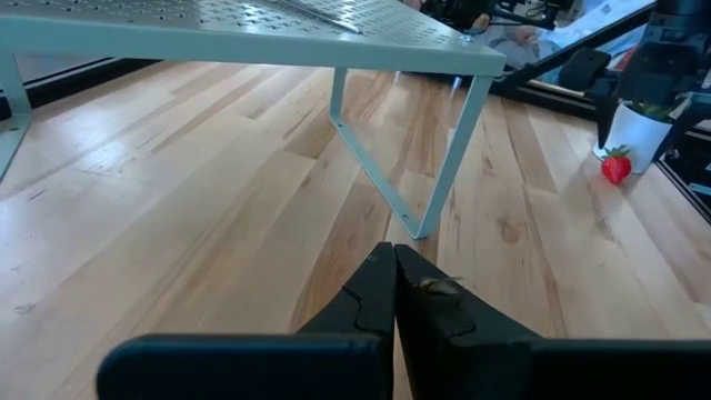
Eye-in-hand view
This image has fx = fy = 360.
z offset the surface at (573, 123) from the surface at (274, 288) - 37.1 centimeters.
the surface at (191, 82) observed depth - 46.0 centimeters.
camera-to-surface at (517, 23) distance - 170.3 centimeters.
